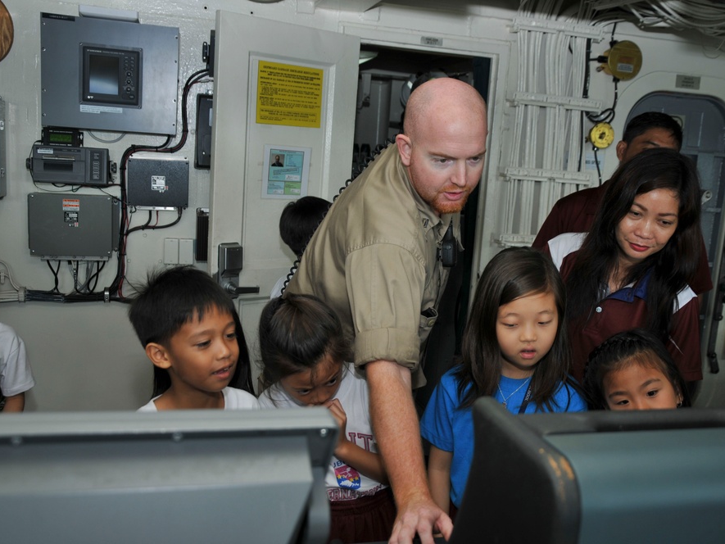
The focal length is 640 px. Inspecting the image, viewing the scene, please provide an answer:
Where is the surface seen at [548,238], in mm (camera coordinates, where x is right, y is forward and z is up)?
(797, 2742, 146)

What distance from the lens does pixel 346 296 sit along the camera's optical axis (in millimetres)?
1867

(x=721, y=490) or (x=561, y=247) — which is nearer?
(x=721, y=490)

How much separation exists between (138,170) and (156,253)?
0.47 m

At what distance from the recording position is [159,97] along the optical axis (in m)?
3.55

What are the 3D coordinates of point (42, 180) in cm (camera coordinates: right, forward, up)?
(-169, 345, 48)

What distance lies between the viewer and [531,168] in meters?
3.82

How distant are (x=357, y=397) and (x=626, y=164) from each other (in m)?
1.06

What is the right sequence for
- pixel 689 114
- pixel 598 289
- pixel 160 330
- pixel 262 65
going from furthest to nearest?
pixel 689 114 → pixel 262 65 → pixel 598 289 → pixel 160 330

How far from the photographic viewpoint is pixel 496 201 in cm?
396

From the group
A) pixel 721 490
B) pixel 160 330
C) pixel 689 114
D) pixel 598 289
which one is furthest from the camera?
pixel 689 114

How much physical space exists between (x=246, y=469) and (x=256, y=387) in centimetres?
318

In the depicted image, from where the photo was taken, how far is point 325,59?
3396 millimetres

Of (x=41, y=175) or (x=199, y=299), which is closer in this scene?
(x=199, y=299)

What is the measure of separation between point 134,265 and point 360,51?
6.02ft

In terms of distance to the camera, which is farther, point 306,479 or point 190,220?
point 190,220

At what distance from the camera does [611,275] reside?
1.98m

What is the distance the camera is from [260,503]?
22.5 inches

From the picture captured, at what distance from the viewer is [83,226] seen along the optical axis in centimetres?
352

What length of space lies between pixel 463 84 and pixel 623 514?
1384 mm

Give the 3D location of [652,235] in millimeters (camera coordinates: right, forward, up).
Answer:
(831, 1824, 104)

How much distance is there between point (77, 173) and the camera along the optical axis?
347 centimetres

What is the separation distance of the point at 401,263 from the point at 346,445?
0.51m
